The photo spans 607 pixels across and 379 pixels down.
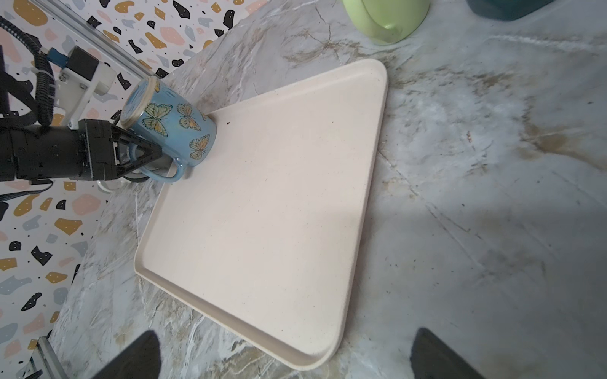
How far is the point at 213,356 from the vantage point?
248 mm

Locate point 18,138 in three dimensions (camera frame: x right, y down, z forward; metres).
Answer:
(-0.291, -0.048, 0.242)

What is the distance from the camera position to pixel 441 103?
0.22 m

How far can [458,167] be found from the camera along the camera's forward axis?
0.19 m

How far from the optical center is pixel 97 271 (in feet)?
1.68

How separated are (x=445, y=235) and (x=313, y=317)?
0.11m

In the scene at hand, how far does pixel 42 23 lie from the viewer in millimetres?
613

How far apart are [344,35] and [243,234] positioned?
0.26 meters

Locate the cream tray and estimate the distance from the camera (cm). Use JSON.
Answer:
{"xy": [262, 215], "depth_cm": 28.2}

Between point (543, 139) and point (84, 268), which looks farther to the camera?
point (84, 268)

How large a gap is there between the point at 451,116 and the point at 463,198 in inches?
2.56

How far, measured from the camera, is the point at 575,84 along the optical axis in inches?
6.73

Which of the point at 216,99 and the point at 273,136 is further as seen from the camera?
the point at 216,99

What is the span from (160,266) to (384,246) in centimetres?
32.8

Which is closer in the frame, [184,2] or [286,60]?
[286,60]

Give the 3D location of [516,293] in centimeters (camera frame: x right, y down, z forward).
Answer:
(11.6, 5.3, 14.7)

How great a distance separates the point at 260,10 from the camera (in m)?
0.52

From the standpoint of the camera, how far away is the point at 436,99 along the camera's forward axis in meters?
0.22
